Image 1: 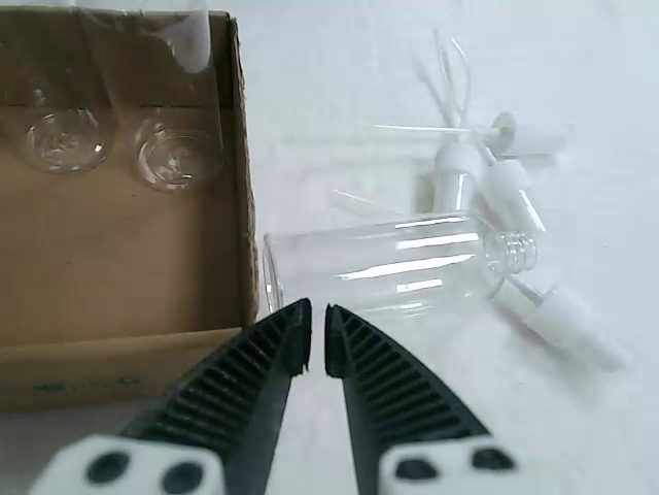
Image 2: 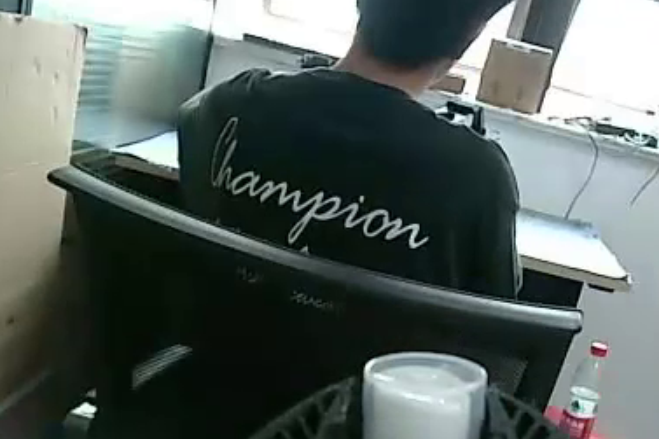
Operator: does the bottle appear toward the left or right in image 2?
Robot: right
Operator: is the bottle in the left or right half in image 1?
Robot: right
